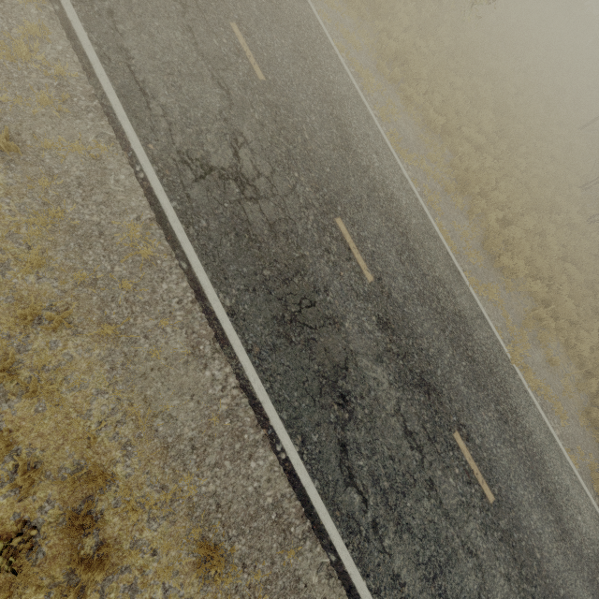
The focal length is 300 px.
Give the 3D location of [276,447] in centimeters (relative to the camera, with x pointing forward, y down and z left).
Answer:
(541, 268, 41)

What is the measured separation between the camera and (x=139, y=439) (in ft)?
15.3

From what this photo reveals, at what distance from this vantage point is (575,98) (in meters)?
19.8

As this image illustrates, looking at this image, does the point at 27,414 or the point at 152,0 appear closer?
the point at 27,414

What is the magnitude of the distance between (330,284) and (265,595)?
5.57 m

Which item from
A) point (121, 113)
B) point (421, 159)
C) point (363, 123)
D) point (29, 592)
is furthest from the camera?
point (421, 159)

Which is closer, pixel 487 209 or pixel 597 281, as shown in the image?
pixel 487 209

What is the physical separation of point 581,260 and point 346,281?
41.6ft

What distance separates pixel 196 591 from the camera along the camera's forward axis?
4422mm

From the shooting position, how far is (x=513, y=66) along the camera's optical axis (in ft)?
56.5

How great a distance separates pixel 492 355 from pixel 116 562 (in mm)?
9500

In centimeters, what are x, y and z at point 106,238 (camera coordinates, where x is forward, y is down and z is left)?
(527, -108, 340)

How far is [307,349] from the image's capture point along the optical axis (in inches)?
240

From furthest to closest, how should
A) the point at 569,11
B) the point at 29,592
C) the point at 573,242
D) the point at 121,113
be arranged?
the point at 569,11 → the point at 573,242 → the point at 121,113 → the point at 29,592

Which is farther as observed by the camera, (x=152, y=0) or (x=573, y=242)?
(x=573, y=242)

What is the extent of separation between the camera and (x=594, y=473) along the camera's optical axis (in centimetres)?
933

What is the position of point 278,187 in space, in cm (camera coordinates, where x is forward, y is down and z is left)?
(691, -258, 49)

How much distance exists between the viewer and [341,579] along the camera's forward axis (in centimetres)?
527

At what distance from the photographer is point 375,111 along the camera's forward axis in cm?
992

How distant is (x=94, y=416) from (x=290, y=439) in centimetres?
318

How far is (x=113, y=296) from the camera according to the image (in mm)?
5059

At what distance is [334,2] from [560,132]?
15.3m

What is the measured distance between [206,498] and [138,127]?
691 cm
